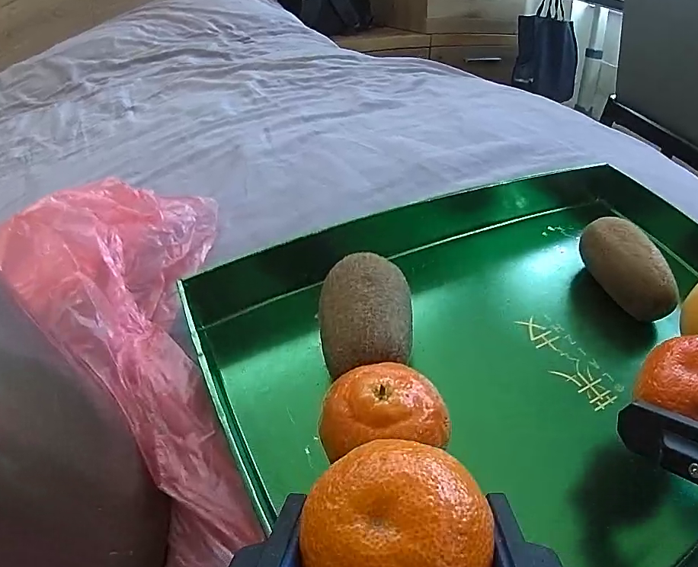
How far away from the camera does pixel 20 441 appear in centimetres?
9.7

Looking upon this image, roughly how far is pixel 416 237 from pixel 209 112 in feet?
1.191

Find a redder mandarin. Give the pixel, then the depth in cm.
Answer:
(693,381), 12.5 cm

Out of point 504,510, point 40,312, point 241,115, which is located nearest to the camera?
point 504,510

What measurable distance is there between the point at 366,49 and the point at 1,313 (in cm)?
153.2

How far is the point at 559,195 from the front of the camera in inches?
11.72

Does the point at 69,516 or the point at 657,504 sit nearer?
the point at 69,516

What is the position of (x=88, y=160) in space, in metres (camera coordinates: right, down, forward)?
(-0.288, -0.151, 0.455)

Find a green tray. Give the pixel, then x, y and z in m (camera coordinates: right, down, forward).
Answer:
[542,498], at (0.072, 0.077, 0.149)

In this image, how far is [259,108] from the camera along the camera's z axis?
0.501 metres

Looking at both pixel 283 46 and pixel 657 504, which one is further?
pixel 283 46

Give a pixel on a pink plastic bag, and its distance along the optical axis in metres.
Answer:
(116, 269), 0.235 metres

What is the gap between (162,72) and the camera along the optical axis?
74.6cm

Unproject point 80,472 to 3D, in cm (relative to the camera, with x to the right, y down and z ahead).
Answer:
(-8.6, 5.4, 12.1)

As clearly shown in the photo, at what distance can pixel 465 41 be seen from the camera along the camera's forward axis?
1.522 metres

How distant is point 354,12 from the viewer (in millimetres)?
1449

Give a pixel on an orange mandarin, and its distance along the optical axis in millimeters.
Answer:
(395, 537), 79 millimeters

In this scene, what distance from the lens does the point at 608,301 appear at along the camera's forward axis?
0.230 m

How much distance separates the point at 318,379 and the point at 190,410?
5.9 cm

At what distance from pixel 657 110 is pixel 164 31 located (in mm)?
1172

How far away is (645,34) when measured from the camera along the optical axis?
0.781m
